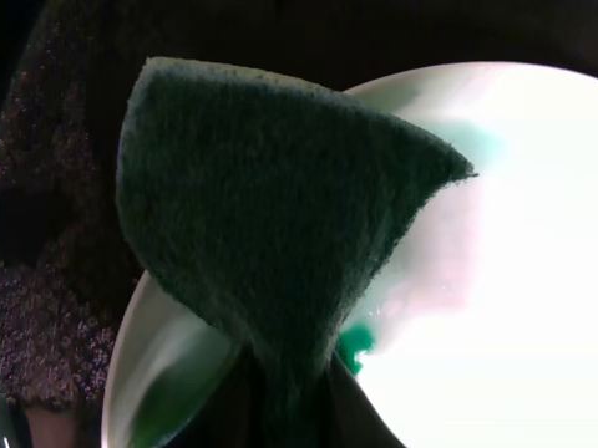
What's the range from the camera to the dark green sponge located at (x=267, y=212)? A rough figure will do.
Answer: roughly 0.07 meters
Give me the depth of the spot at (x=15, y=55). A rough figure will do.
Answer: roughly 0.10 meters
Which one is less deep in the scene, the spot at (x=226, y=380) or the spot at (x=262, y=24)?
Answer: the spot at (x=226, y=380)
